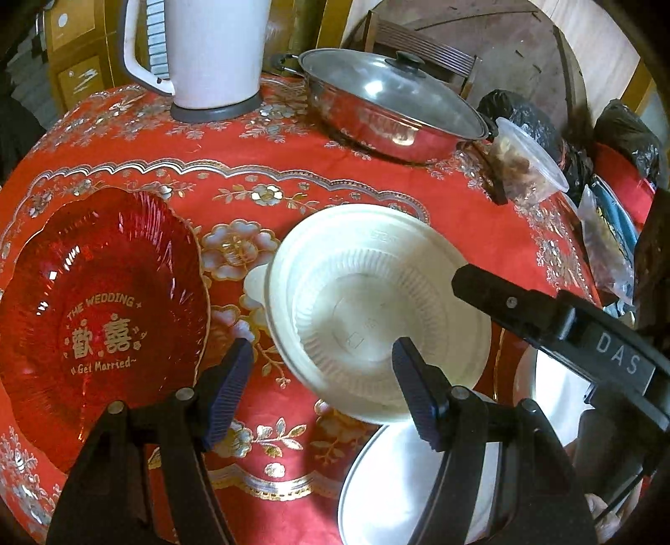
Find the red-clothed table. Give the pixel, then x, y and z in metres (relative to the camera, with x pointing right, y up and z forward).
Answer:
(293, 168), at (-0.029, 0.109, 0.249)

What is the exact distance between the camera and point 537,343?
7.6cm

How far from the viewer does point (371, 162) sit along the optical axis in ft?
0.913

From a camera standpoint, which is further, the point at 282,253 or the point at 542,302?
the point at 282,253

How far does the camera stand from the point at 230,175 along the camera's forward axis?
22.9 centimetres

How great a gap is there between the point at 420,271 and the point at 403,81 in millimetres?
329

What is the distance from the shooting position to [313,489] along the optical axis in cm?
12.5

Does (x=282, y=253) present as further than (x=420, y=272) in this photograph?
No

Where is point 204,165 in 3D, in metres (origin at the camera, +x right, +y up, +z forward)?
(-0.121, 0.112, 0.229)

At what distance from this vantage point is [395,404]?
11.3cm

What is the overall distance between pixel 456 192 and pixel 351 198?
15.5 cm

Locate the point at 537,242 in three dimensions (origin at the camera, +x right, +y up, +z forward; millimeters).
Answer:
(332, 49, 294)

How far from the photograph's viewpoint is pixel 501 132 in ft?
0.947

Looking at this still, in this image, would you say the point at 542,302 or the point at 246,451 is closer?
the point at 542,302

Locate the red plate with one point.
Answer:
[101, 319]

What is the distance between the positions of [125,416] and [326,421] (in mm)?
124

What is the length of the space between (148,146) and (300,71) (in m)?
0.204

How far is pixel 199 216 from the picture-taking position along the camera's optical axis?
201 mm

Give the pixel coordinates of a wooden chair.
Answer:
(423, 46)

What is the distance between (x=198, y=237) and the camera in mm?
192
